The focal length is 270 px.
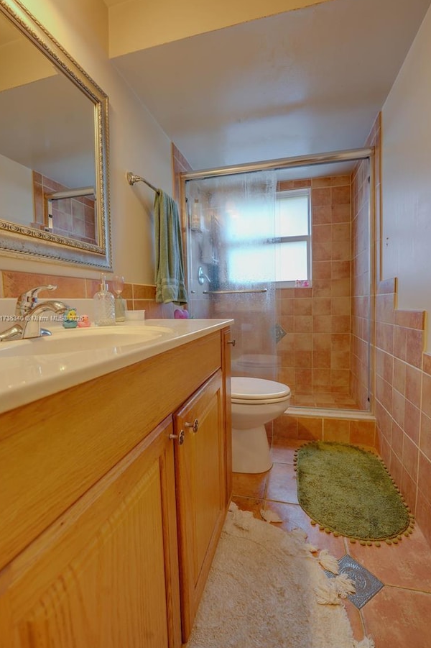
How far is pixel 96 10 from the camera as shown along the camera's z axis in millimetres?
1160

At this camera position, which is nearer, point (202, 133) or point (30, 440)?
point (30, 440)

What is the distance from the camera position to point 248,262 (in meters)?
2.11

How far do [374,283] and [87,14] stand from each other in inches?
78.7

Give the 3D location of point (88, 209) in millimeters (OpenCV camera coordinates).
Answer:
(-519, -469, 1115)

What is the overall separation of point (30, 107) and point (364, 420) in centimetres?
223

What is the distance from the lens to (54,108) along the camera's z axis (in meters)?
1.00

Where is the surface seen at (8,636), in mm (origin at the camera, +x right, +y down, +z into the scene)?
(-199, 300, 272)

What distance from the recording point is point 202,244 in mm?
2199

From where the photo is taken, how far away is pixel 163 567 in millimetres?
583

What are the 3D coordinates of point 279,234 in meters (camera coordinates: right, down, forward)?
(0.51, -0.72, 2.14)

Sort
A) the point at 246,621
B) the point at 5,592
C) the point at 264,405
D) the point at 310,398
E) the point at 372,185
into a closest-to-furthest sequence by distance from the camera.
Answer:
the point at 5,592 → the point at 246,621 → the point at 264,405 → the point at 372,185 → the point at 310,398

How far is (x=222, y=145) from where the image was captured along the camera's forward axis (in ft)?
6.34

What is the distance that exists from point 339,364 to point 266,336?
0.86 meters

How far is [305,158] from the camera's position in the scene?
1.83m

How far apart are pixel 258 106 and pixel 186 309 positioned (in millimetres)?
1347

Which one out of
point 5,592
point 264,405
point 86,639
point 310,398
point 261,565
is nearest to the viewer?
point 5,592

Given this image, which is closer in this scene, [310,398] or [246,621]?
[246,621]

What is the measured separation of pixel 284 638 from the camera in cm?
78

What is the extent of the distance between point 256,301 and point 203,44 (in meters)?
1.48

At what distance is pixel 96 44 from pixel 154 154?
54 cm

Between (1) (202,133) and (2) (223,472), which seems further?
(1) (202,133)

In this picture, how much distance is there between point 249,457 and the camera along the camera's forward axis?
1521mm
